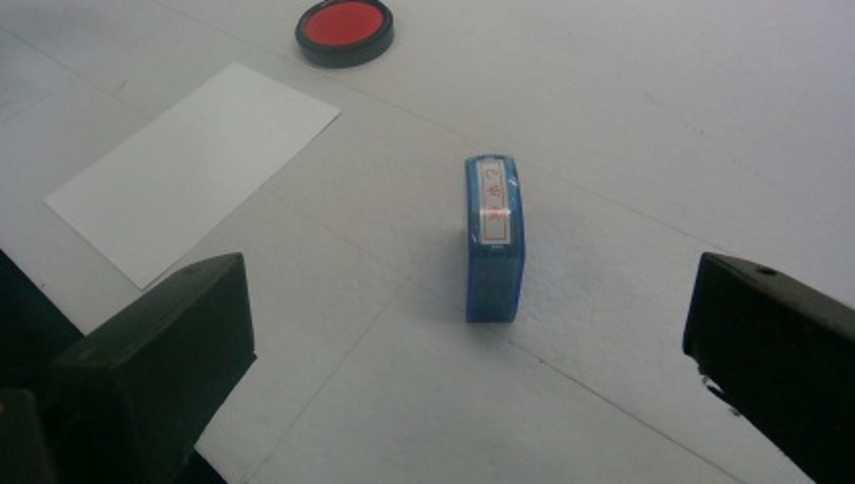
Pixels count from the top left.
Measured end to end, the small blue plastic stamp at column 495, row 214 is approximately 6.9 centimetres.
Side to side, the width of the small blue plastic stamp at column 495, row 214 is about 1.8 centimetres.
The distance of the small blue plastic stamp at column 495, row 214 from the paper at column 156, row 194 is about 20.4 centimetres.
